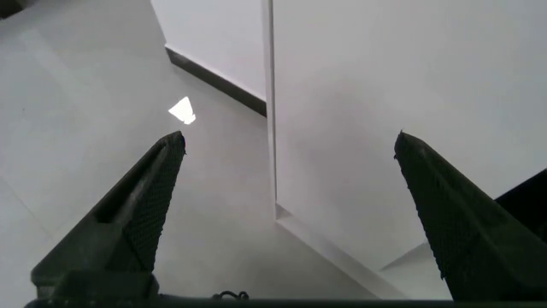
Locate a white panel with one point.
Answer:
(385,103)

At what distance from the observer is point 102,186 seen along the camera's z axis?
699 mm

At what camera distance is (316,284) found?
520 mm

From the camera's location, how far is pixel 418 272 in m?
0.458

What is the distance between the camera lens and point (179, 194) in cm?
66.1

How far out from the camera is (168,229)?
24.25 inches

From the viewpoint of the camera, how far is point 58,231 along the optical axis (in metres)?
0.647
